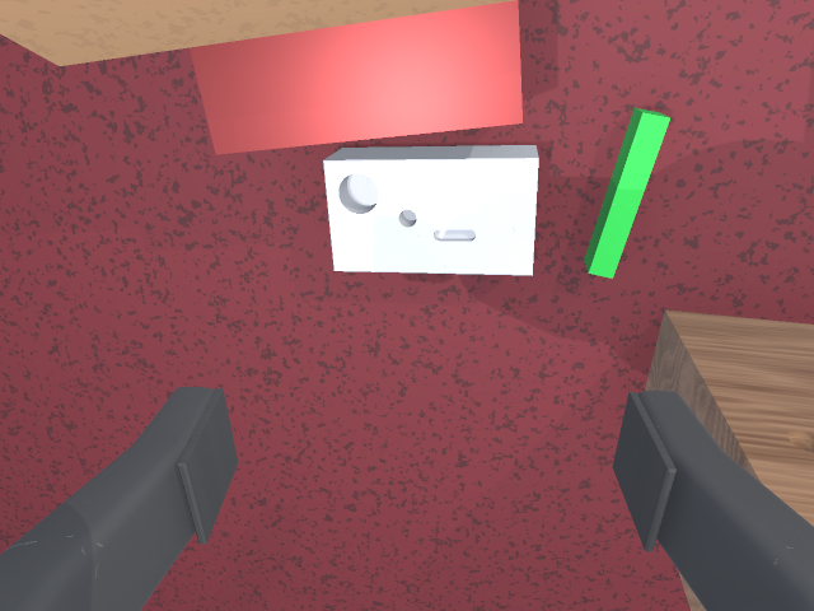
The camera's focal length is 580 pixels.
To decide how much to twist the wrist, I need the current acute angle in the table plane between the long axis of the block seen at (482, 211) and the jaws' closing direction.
~2 deg

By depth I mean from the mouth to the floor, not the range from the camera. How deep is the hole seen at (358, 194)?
~14mm

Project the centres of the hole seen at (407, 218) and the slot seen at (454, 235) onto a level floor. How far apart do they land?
~21mm

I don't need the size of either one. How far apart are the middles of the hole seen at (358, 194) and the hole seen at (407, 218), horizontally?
~23mm

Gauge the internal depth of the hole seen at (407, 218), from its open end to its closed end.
~10mm

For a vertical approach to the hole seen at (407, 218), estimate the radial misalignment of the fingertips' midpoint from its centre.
~28mm

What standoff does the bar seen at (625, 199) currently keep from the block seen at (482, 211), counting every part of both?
~25mm

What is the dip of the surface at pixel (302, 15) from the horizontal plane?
~64 deg

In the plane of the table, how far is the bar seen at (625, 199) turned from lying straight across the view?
~80 deg

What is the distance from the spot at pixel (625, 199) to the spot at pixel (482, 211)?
~60mm

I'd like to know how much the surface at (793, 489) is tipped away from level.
~90 deg

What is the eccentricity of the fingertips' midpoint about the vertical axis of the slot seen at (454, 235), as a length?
~7mm

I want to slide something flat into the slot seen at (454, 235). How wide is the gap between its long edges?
~5mm

